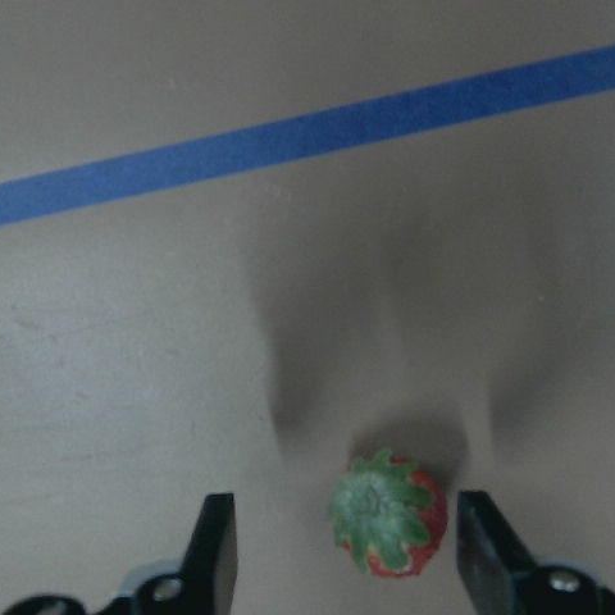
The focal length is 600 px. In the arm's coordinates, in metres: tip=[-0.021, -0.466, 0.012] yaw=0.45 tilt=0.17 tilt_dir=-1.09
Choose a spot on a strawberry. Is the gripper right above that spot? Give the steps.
Strawberry: at (388, 506)
Where the gripper would land: (345, 523)
Gap right in the image ~ 0.012 m
Gap up in the image ~ 0.008 m
Image right, in the arm's axes = (cos(yaw), sin(yaw)) = (cos(0.45), sin(0.45)) = (0.900, 0.435)
Image up, in the arm's axes = (-sin(yaw), cos(yaw)) = (-0.435, 0.900)
Move = gap right * image right + gap up * image up = 0.012 * (0.900, 0.435) + 0.008 * (-0.435, 0.900) = (0.007, 0.012) m
Target = tip + move = (-0.021, -0.466) + (0.007, 0.012) = (-0.014, -0.454) m
Length of the move = sqrt(0.007**2 + 0.012**2) = 0.014 m
Lined up (within 0.02 m)? 0.014 < 0.02, so yes
